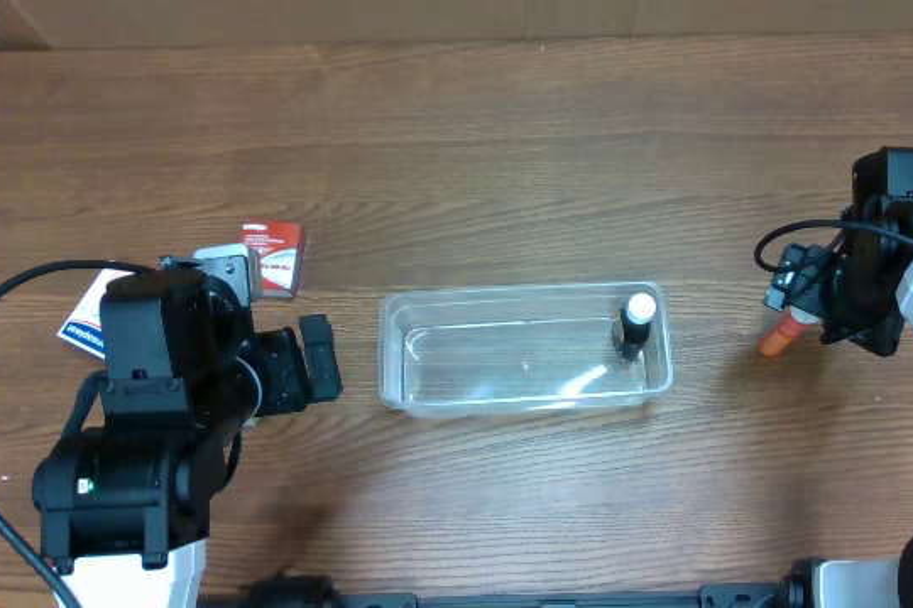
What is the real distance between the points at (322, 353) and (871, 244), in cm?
42.4
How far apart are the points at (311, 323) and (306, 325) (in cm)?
0.4
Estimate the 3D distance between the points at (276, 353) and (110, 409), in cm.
13.7
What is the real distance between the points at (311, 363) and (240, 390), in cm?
7.5
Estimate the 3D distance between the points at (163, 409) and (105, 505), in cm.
6.8
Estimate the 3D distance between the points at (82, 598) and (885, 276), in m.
0.563
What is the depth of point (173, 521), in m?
0.400
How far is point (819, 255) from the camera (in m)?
0.740
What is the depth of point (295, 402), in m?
0.579
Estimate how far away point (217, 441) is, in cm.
44.9
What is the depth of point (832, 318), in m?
0.726
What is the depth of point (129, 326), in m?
0.436
